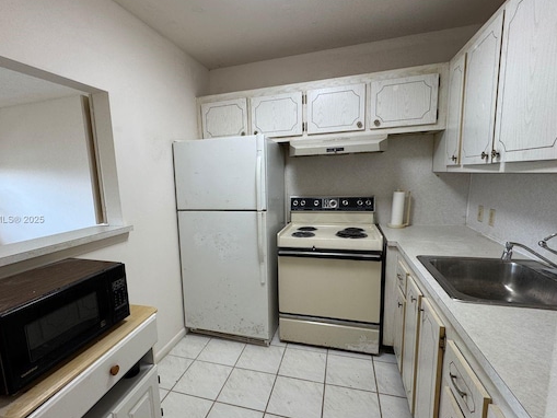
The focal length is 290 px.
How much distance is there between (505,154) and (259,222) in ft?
4.62

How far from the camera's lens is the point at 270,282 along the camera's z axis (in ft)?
7.70

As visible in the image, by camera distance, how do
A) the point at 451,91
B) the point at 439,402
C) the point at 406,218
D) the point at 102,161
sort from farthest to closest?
1. the point at 406,218
2. the point at 451,91
3. the point at 102,161
4. the point at 439,402

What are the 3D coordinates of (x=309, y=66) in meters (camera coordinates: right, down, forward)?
(0.26, -1.26, 2.70)

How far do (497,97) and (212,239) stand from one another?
1876mm

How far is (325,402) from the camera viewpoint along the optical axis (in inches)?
70.0

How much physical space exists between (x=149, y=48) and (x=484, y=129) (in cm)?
211

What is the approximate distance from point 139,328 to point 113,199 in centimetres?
90

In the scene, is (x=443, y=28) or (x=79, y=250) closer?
(x=79, y=250)

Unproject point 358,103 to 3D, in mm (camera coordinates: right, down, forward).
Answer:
(585, -786, 2302)

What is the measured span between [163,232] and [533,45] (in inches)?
86.9

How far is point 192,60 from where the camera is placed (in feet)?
8.52

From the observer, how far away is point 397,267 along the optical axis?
2.05m

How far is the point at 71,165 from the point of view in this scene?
268 centimetres

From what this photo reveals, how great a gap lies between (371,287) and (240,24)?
2.07 meters

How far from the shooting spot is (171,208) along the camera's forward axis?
2292mm

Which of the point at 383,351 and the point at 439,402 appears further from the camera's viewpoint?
the point at 383,351

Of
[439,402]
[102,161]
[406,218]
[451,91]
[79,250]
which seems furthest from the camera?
[406,218]

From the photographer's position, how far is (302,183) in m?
2.81

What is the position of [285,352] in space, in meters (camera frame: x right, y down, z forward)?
(0.04, 1.12, 2.26)

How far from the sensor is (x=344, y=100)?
232cm

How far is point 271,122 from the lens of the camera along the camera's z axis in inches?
96.5

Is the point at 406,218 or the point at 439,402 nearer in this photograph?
the point at 439,402
